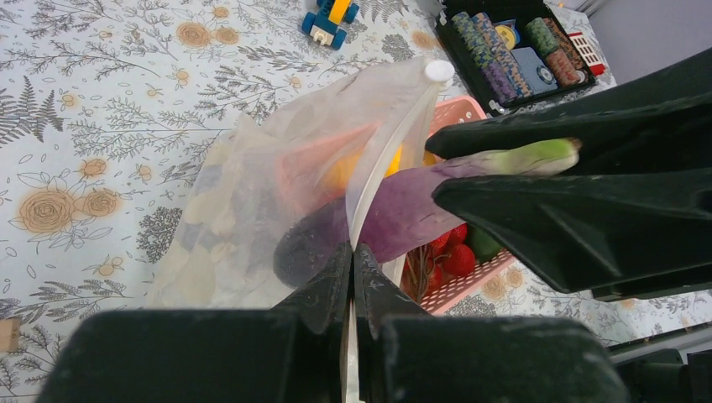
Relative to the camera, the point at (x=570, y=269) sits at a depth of 0.145 m.
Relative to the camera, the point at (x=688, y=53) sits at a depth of 0.706 m.
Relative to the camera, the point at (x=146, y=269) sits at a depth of 0.346 m.
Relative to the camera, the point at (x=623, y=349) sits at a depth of 0.531 m.
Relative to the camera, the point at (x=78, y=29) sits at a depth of 0.403 m.
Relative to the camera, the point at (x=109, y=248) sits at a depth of 0.341 m.
